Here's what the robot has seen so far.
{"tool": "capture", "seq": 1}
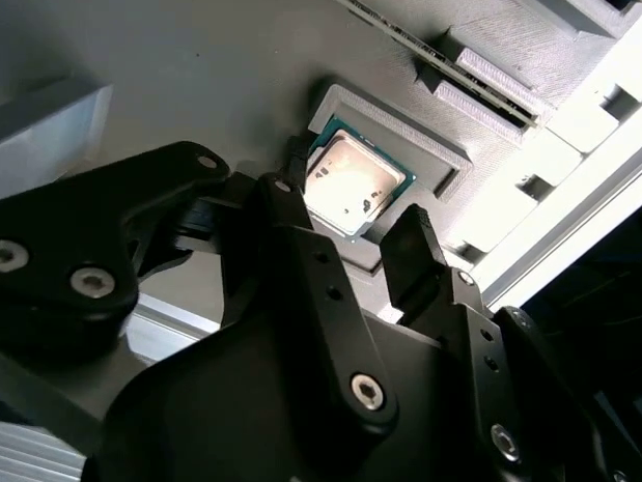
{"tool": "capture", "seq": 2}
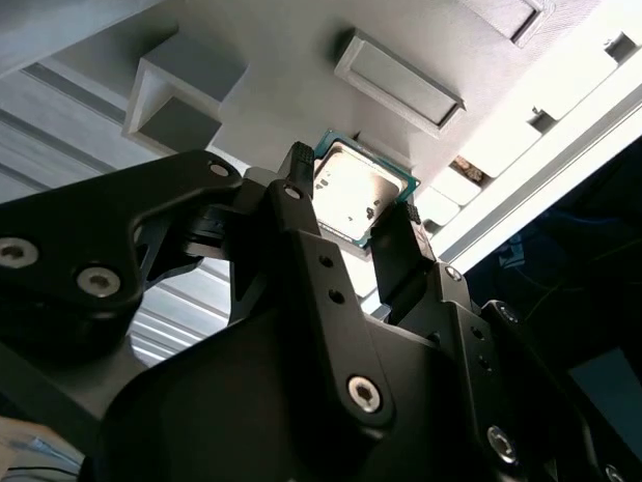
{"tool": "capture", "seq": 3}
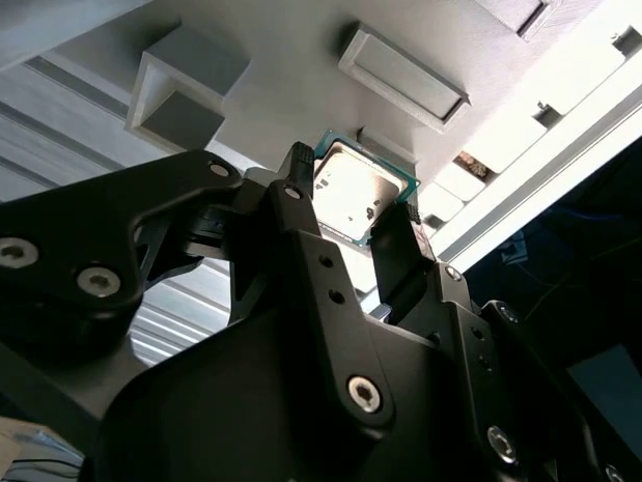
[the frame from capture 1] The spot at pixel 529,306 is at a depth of fifty-one inches.
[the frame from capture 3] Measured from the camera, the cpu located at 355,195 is six inches away.
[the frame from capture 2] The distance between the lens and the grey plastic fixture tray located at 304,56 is seven inches.
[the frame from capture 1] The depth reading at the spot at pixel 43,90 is five inches.
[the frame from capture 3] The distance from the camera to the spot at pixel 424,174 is nine inches.
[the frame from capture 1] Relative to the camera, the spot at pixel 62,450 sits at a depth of twelve inches.
